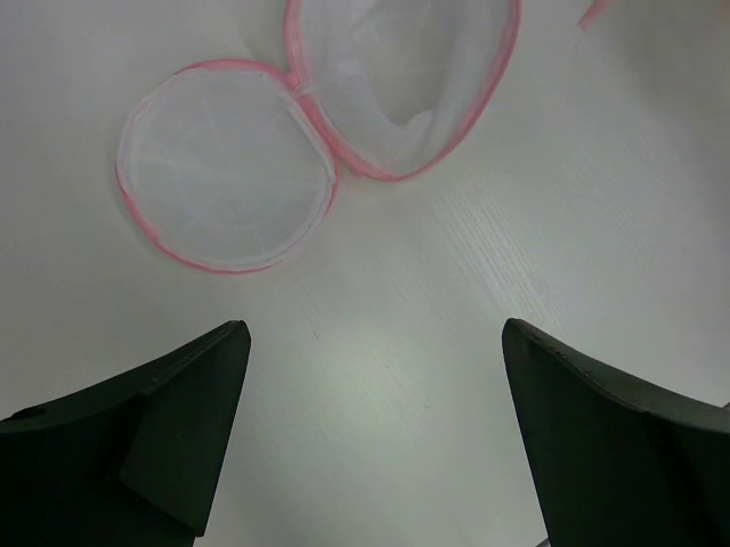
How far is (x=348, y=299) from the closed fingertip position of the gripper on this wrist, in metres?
0.229

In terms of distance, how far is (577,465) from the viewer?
0.306 ft

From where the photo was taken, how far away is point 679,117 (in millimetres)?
416

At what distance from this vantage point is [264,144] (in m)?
0.356

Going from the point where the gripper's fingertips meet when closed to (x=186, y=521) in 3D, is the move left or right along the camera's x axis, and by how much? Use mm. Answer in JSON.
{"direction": "left", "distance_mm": 44}

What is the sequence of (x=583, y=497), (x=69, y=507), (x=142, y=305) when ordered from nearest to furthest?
(x=69, y=507)
(x=583, y=497)
(x=142, y=305)

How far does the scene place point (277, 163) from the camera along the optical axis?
0.358m

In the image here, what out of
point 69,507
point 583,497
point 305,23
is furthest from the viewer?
point 305,23

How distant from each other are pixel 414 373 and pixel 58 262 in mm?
301

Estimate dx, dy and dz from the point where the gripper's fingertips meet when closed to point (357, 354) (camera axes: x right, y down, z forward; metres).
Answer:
(-0.012, 0.050, 0.230)

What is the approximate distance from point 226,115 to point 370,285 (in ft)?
0.588

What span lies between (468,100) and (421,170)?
60 millimetres

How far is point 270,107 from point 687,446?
13.85 inches

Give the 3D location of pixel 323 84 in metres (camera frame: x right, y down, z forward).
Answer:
(-0.035, -0.141, 0.330)

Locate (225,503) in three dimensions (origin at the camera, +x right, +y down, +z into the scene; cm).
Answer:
(-12.1, 19.0, 36.6)

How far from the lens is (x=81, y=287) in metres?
0.349

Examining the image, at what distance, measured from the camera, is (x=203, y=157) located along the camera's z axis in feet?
1.155

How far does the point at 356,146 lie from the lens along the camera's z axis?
1.121ft

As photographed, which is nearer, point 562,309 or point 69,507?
point 69,507

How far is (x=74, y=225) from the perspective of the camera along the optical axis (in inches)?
13.67

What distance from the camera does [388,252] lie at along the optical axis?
0.381 metres

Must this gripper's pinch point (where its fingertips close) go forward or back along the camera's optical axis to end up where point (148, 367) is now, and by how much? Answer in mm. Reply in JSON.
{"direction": "back", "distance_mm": 49}

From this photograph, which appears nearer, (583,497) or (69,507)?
(69,507)

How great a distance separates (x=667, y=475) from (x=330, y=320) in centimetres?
32.1

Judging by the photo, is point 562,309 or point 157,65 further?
point 562,309

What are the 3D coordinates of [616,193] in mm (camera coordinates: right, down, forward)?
(227, -75, 408)

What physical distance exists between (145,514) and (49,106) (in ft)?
1.234
